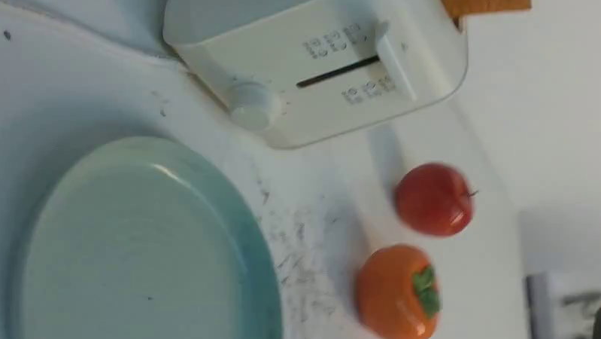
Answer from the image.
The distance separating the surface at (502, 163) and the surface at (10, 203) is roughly 0.823 meters.
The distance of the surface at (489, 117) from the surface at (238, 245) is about 0.609 meters.
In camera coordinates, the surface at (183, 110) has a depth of 0.454 meters.
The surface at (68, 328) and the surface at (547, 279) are 1.063 meters apart.
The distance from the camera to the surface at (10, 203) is 0.325 meters.
